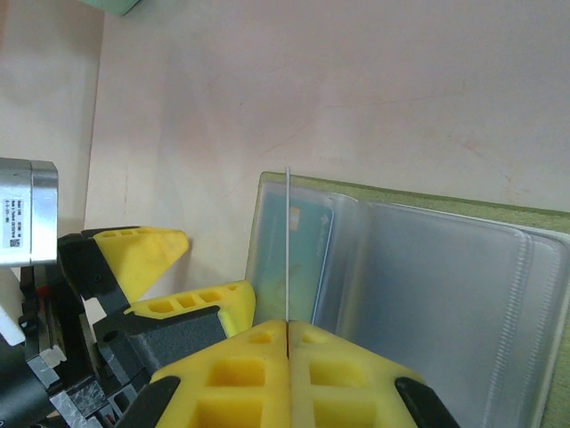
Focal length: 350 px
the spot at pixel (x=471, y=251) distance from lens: 0.112 meters
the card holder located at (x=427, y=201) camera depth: 0.126 meters
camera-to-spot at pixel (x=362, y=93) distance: 0.154 meters
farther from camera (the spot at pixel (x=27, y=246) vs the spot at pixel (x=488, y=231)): the spot at pixel (x=27, y=246)
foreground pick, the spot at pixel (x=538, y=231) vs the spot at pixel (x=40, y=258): the spot at pixel (x=538, y=231)
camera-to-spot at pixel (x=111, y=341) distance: 0.138 meters
